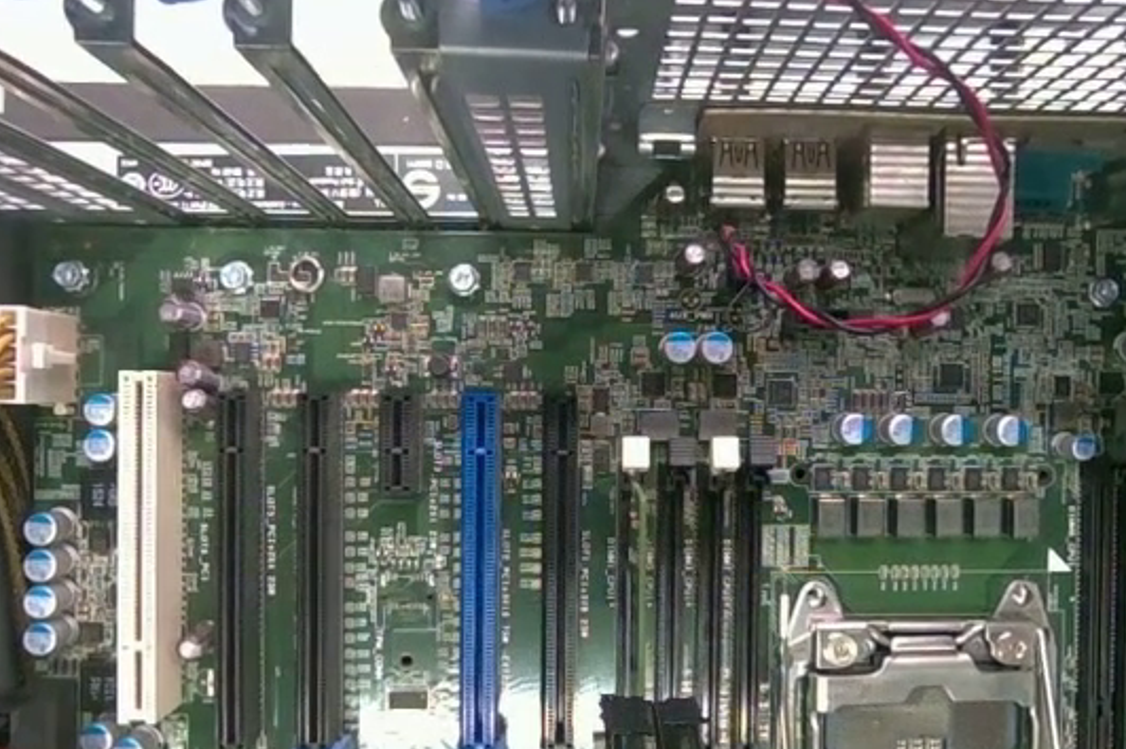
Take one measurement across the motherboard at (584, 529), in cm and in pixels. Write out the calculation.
Real size ≈ 27.5 cm
Edge pixels: (38, 557), (1080, 505)
Apparent size = sqrt((1080 - 38)^2 + (557 - 505)^2) = 1043 px
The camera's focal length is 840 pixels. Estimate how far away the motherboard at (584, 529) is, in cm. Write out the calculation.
Depth = focal length * real size / apparent size = 840 * 27.5 / 1043 = 22.1 cm
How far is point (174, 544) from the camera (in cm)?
21.3
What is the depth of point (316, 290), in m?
0.219
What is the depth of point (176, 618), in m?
0.214
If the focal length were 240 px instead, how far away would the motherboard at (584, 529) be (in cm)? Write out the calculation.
Depth = focal length * real size / apparent size = 240 * 27.5 / 1043 = 6.3 cm
